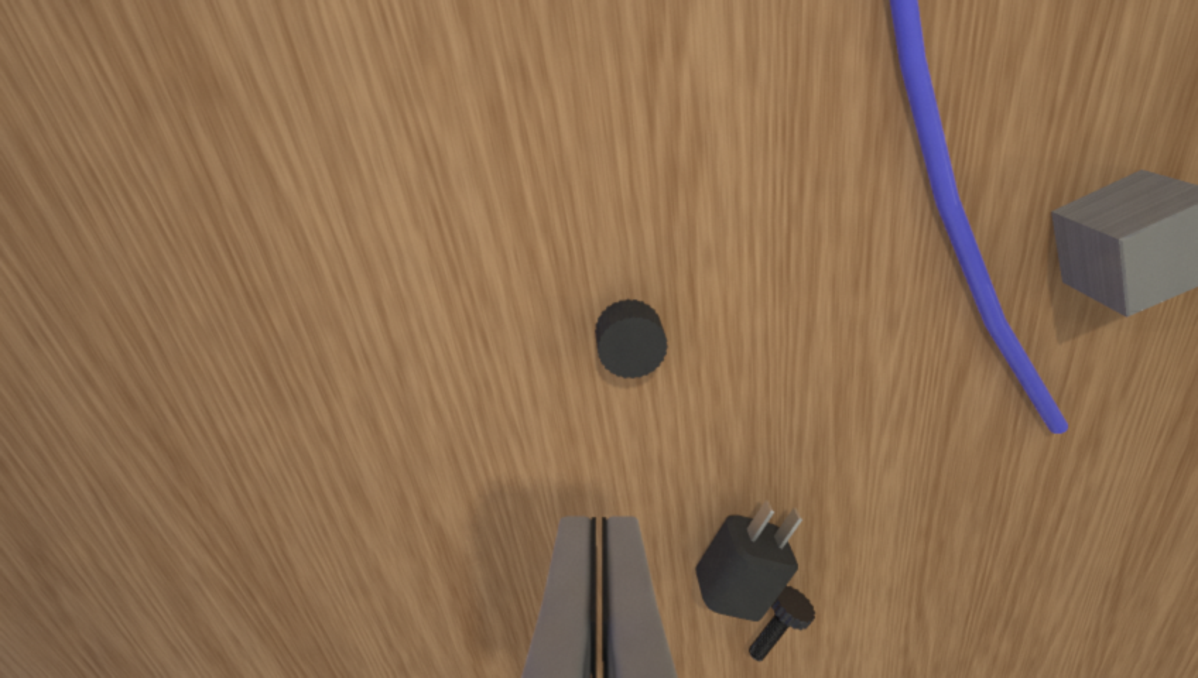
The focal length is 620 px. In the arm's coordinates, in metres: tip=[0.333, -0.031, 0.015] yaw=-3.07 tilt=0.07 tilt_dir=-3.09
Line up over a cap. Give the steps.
Cap: pixel (630, 339)
Where the gripper would land: (577, 310)
Gap right in the picture ≈ 0.017 m
Gap up in the picture ≈ -0.004 m
Picture right, in the arm's axes = (cos(yaw), sin(yaw)) = (cos(-3.07), sin(-3.07)) = (-0.997, -0.072)
Picture up, in the arm's axes = (-sin(yaw), cos(yaw)) = (0.072, -0.997)
Move = gap right · picture right + gap up · picture up = 0.017 · (-0.997, -0.072) + (-0.004) · (0.072, -0.997) = (-0.017, 0.003) m
Target = tip + move = (0.333, -0.031) + (-0.017, 0.003) = (0.316, -0.028) m
Length of the move = √((-0.017)² + 0.003²) = 0.017 m
Lined up to begin with (within 0.02 m)? 0.017 < 0.02, so yes
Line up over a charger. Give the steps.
Charger: pixel (748, 564)
Where the gripper would land: (577, 310)
Gap right in the picture ≈ 0.062 m
Gap up in the picture ≈ -0.097 m
Picture right, in the arm's axes = (cos(yaw), sin(yaw)) = (cos(-3.07), sin(-3.07)) = (-0.997, -0.072)
Picture up, in the arm's axes = (-sin(yaw), cos(yaw)) = (0.072, -0.997)
Move = gap right · picture right + gap up · picture up = 0.062 · (-0.997, -0.072) + (-0.097) · (0.072, -0.997) = (-0.069, 0.092) m
Target = tip + move = (0.333, -0.031) + (-0.069, 0.092) = (0.264, 0.061) m
Length of the move = √((-0.069)² + 0.092²) = 0.115 m
Lined up to begin with (within 0.02 m)? 0.115 ≥ 0.02, so no
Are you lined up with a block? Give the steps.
Block: pixel (1130, 242)
Where the gripper would land: (577, 310)
Gap right in the picture ≈ 0.160 m
Gap up in the picture ≈ 0.031 m
Picture right, in the arm's axes = (cos(yaw), sin(yaw)) = (cos(-3.07), sin(-3.07)) = (-0.997, -0.072)
Picture up, in the arm's axes = (-sin(yaw), cos(yaw)) = (0.072, -0.997)
Move = gap right · picture right + gap up · picture up = 0.160 · (-0.997, -0.072) + 0.031 · (0.072, -0.997) = (-0.157, -0.042) m
Target = tip + move = (0.333, -0.031) + (-0.157, -0.042) = (0.176, -0.073) m
Length of the move = √((-0.157)² + (-0.042)²) = 0.163 m
Lined up (within 0.02 m)? 0.163 ≥ 0.02, so no
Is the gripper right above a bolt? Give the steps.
Bolt: pixel (786, 615)
Where the gripper would land: (577, 310)
Gap right in the picture ≈ 0.086 m
Gap up in the picture ≈ -0.140 m
Picture right, in the arm's axes = (cos(yaw), sin(yaw)) = (cos(-3.07), sin(-3.07)) = (-0.997, -0.072)
Picture up, in the arm's axes = (-sin(yaw), cos(yaw)) = (0.072, -0.997)
Move = gap right · picture right + gap up · picture up = 0.086 · (-0.997, -0.072) + (-0.140) · (0.072, -0.997) = (-0.096, 0.133) m
Target = tip + move = (0.333, -0.031) + (-0.096, 0.133) = (0.237, 0.102) m
Length of the move = √((-0.096)² + 0.133²) = 0.164 m
Lined up (within 0.02 m)? 0.164 ≥ 0.02, so no
